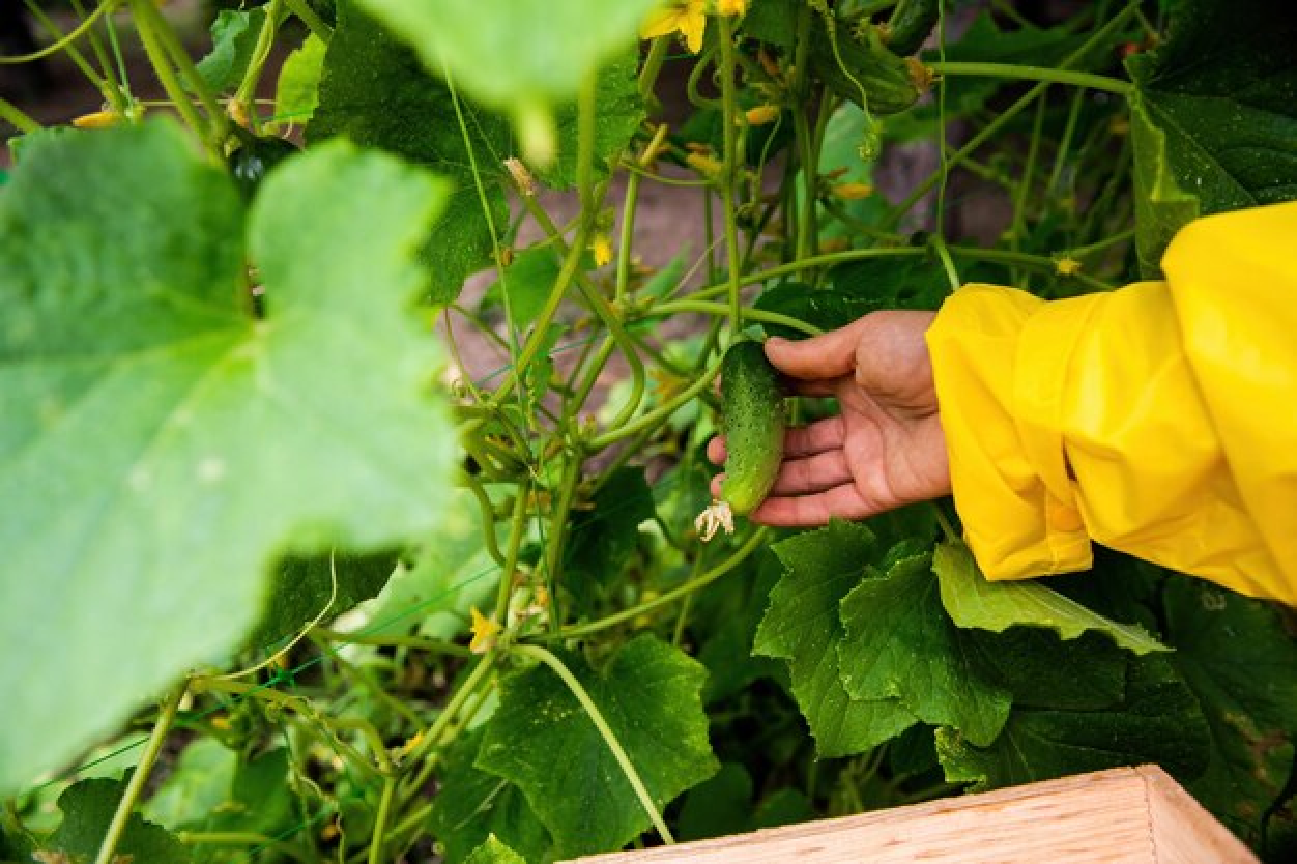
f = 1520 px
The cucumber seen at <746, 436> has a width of 1.2 inches.
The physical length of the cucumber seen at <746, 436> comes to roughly 4.0 inches.
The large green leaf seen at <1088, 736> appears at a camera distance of 31.5 inches.
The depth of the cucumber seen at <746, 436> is 31.1 inches.
